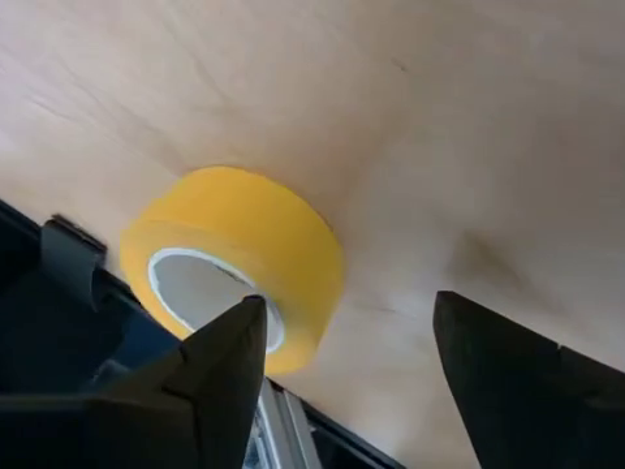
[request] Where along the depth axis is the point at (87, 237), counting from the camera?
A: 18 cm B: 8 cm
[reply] A
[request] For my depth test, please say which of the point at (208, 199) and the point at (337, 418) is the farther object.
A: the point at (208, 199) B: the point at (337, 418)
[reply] B
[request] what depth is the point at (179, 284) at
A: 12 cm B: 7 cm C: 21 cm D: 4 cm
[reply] A
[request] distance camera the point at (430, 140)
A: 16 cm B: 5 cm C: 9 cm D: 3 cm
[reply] C
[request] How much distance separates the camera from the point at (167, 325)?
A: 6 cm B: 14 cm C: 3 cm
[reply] B
